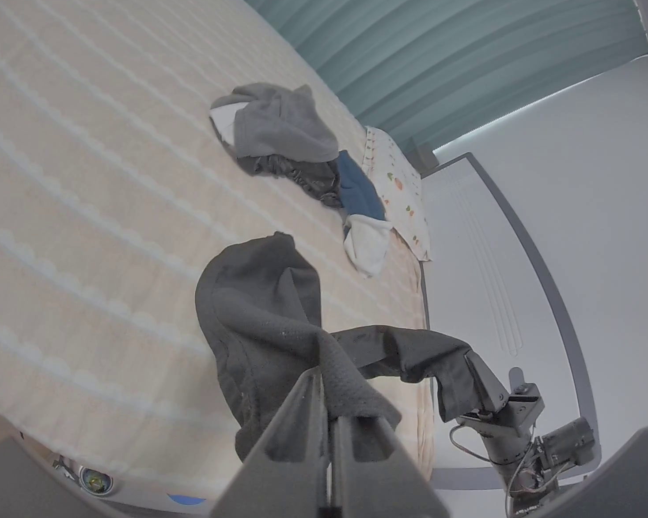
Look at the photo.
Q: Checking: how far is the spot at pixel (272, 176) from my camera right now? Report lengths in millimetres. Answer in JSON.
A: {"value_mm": 431}
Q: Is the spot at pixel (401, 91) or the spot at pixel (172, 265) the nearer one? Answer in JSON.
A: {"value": "spot at pixel (172, 265)"}
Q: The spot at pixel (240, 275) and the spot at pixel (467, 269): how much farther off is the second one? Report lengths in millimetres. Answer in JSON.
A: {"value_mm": 478}
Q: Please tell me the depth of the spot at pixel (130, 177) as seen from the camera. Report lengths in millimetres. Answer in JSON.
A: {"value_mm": 221}
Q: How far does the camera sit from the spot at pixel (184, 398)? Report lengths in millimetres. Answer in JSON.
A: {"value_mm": 195}
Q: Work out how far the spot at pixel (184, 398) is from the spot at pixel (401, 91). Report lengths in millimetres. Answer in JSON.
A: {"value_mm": 1731}
